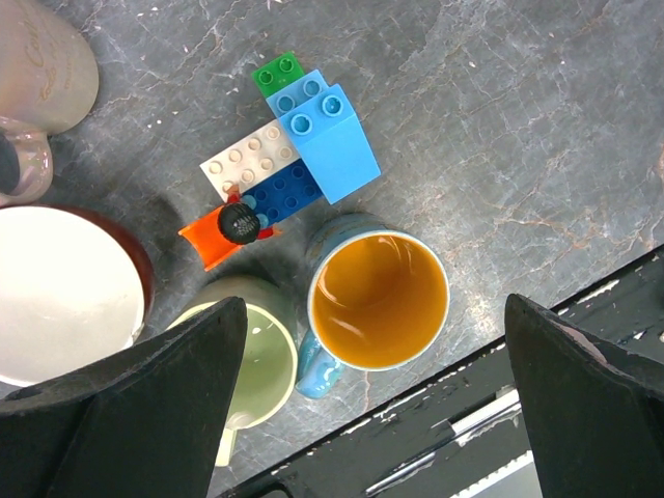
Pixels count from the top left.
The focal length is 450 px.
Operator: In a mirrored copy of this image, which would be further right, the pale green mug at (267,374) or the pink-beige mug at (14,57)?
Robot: the pink-beige mug
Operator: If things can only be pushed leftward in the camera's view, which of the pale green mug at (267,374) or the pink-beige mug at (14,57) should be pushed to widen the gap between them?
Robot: the pink-beige mug
